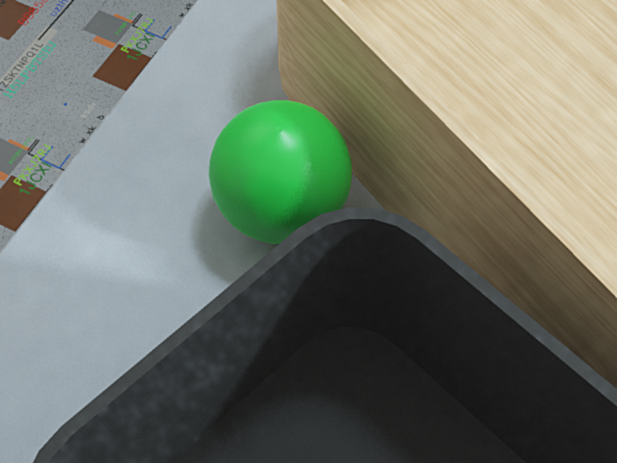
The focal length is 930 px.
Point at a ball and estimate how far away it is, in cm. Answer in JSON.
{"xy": [279, 169], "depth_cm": 34.2}
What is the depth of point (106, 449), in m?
0.28
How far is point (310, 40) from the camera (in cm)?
37.0
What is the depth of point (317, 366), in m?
0.36
